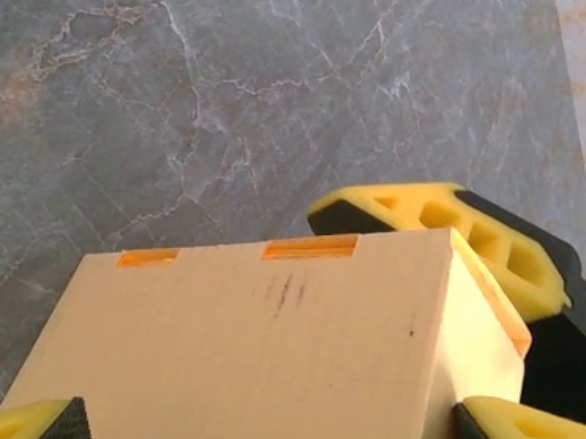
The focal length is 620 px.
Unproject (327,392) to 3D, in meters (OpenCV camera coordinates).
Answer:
(0.005, 0.026, 0.095)

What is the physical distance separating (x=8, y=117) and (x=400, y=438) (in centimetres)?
11.5

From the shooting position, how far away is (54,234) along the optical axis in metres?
0.15

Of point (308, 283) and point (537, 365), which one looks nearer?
point (308, 283)

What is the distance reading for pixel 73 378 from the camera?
0.12 m

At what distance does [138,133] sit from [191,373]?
0.290 feet

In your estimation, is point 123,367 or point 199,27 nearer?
point 123,367

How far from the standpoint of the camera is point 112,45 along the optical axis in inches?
6.74

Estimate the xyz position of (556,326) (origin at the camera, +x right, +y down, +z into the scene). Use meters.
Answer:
(0.064, 0.026, 0.157)

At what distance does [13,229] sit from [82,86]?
0.04m

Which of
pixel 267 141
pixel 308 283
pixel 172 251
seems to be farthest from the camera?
pixel 267 141

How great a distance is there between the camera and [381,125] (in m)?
0.29

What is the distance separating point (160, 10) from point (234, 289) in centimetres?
10.6

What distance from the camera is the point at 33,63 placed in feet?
0.49

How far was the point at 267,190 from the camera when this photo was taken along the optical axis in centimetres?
22.1

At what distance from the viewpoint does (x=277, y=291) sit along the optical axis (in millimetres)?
114

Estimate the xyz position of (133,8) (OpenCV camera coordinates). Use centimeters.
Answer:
(-4.7, -6.2, 17.8)

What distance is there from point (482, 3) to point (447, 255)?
36.7 centimetres

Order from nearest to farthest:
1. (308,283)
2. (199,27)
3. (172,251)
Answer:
1. (308,283)
2. (172,251)
3. (199,27)

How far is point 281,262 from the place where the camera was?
0.388 feet

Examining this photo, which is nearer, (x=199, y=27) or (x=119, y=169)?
(x=119, y=169)

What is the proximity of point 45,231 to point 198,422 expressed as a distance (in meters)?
0.07

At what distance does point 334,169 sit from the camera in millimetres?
257
